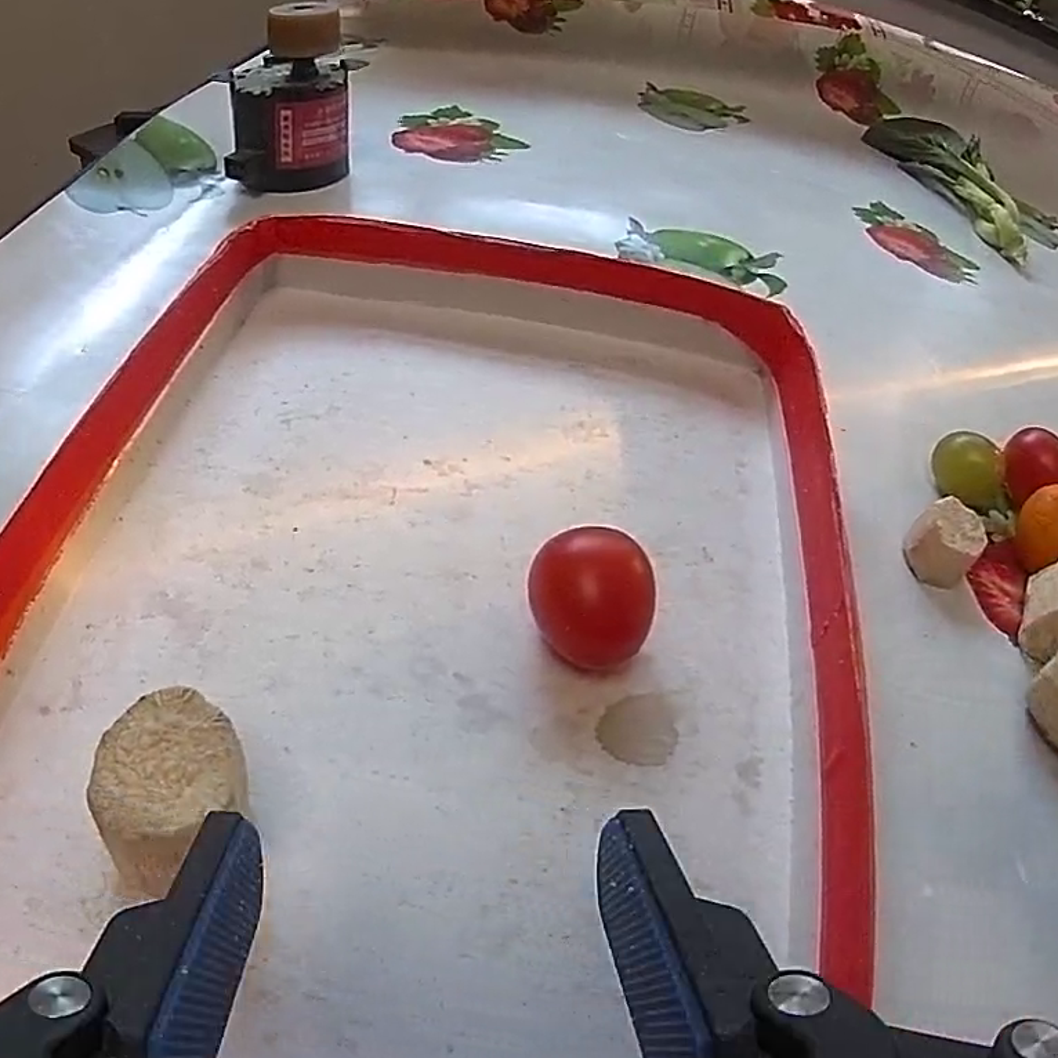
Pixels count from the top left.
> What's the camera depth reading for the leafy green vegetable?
0.437 m.
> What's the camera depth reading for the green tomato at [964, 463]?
0.250 m.
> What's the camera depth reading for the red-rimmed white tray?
0.235 m.
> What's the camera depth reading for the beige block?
0.158 m.
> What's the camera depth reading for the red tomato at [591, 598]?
0.194 m.
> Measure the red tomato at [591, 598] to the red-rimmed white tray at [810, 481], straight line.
0.094 m.
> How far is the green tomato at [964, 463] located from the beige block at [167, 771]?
0.267 m.
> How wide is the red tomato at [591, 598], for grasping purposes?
0.031 m.
